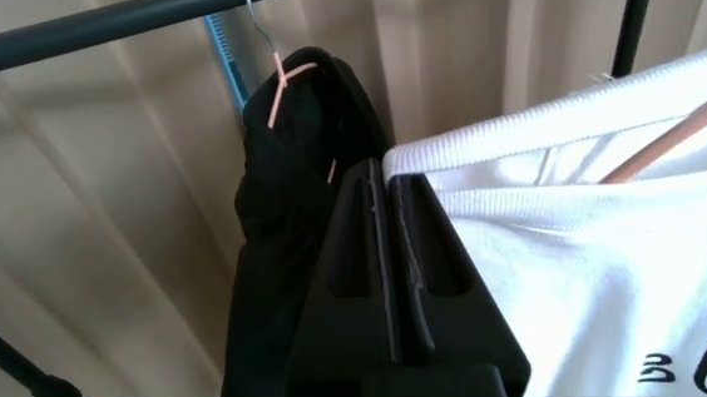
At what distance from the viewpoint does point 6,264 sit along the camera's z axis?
529 millimetres

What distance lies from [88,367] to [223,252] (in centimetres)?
29.1

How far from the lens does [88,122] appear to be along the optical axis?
497 millimetres

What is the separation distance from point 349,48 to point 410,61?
0.354ft

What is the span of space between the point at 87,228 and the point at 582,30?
79.6 centimetres

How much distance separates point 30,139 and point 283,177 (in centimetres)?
37.3

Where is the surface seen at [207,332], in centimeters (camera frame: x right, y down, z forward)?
(-28.0, 25.7, 77.9)

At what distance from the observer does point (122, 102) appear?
511mm

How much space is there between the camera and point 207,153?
1.979 ft

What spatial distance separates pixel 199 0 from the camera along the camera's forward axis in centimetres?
28.8

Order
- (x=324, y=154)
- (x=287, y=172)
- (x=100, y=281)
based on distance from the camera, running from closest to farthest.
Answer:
(x=287, y=172) < (x=324, y=154) < (x=100, y=281)

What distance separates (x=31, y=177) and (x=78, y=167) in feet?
0.164

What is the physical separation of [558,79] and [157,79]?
2.063 ft

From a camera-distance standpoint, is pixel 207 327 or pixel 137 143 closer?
pixel 137 143

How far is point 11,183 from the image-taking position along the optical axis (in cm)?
48.5

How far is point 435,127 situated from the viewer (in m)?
0.729

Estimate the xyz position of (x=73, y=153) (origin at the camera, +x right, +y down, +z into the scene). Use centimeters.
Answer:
(-35.2, -5.7, 50.5)

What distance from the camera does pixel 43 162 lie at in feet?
1.611

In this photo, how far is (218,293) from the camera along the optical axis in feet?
2.508

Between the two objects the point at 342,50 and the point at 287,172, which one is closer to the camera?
the point at 287,172

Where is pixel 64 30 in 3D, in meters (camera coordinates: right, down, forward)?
(-0.201, -0.117, 0.278)

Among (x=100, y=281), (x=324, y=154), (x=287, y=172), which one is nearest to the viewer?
(x=287, y=172)
